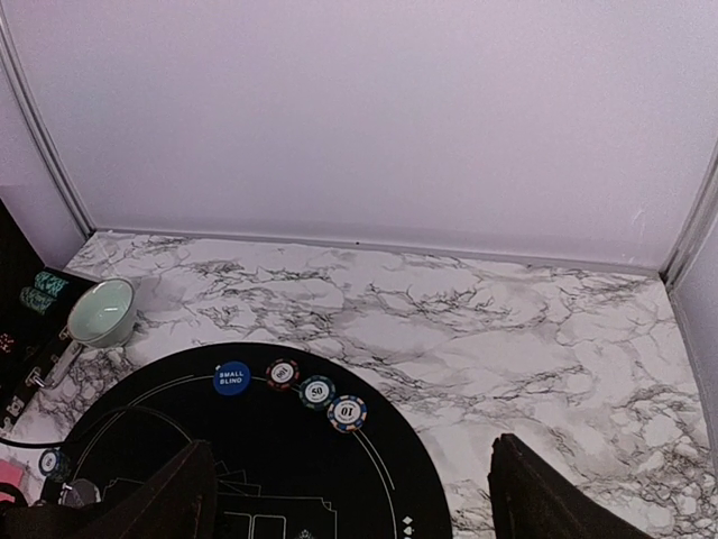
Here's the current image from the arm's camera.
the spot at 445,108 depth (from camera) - 447 millimetres.
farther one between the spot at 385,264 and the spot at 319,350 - The spot at 385,264.
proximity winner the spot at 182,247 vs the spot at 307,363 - The spot at 307,363.
